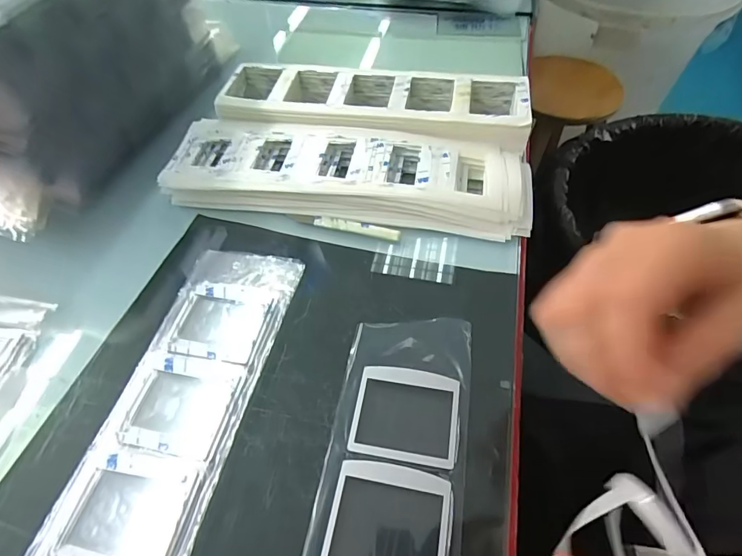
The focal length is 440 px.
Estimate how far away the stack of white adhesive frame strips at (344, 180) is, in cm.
41.3
